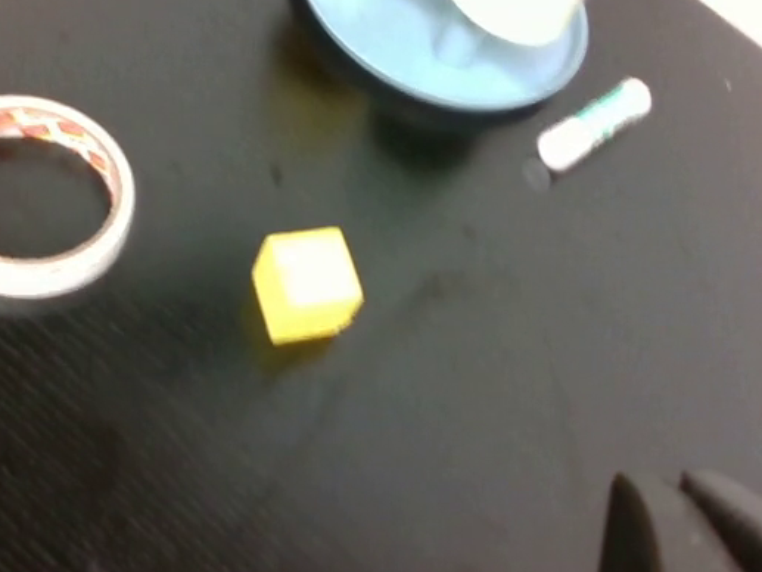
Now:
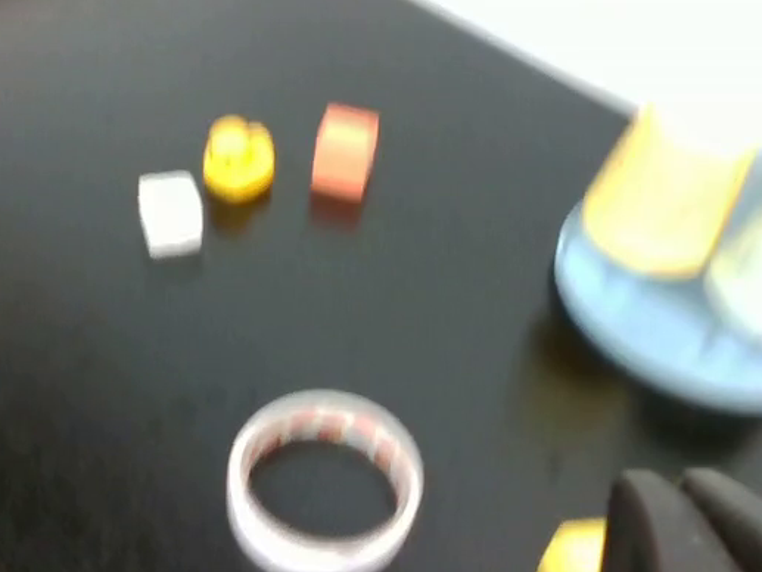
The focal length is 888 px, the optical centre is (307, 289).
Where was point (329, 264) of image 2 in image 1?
out of view
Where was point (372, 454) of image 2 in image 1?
[86, 155]
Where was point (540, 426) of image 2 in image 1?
[267, 133]
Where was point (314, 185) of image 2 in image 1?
out of view
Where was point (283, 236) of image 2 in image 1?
out of view
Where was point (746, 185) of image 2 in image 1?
out of view
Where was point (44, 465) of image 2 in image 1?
out of view
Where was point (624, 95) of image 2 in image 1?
out of view
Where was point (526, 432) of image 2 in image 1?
[253, 139]
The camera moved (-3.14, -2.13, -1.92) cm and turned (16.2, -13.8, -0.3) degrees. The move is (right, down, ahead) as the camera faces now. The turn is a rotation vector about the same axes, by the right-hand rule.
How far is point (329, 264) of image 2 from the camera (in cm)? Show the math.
Match in image 1: out of view, so can't triangulate
Estimated depth ≈ 51.6 cm
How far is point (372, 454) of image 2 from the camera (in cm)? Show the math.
Match in image 1: (86, 155)
Lens distortion: small
Without the rotation = (86, 155) rotated by (-16.2, 13.8, 0.3) degrees = (306, 409)
Parallax in x = 306 - 372 = -66 px
Pixels from centre = 306 - 307 = -1 px
Depth = (focal length * move right - pixels from centre * move ahead) / parallax = (888 * (-3.14) - (-1) * (-1.92)) / (-66) = (-2788.32 - 1.92) / (-66) = -2790.24 / (-66) = 42.3 cm
